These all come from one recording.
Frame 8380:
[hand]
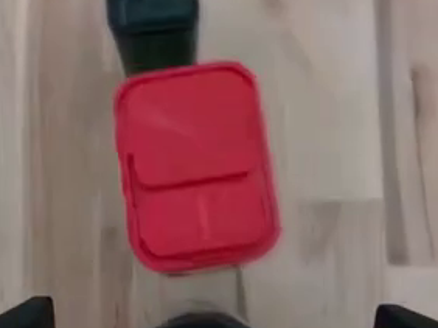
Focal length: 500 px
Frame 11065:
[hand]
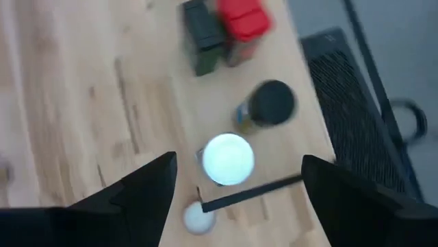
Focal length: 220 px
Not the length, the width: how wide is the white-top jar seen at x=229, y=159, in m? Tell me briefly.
Probably around 0.05m.
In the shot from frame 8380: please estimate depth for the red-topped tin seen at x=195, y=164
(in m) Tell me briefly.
Close to 0.16m.
